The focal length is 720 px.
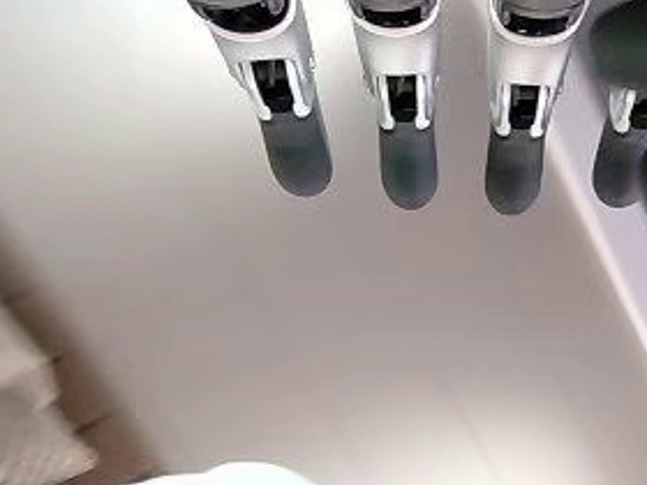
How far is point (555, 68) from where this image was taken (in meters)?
0.142

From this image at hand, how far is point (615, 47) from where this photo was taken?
66 mm

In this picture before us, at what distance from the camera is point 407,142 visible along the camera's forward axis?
0.561 ft

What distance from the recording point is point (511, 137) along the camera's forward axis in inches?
6.11

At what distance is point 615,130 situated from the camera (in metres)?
0.134
